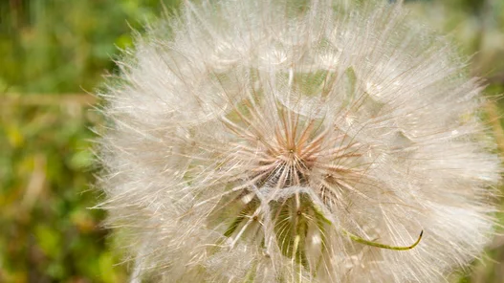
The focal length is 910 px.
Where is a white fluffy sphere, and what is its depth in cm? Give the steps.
Location: (297, 157)
Endpoints: (111, 122), (493, 191)
Apparent span = √((493 − 111)² + (191 − 122)²) = 388 px
Physical span ≈ 8.5 cm
Distance from the camera = focal length × physical span ÷ apparent span = 910 × 8.5 ÷ 388 = 19.9 cm
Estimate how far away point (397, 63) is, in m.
0.20
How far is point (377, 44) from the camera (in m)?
0.20
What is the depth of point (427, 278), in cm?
19.4
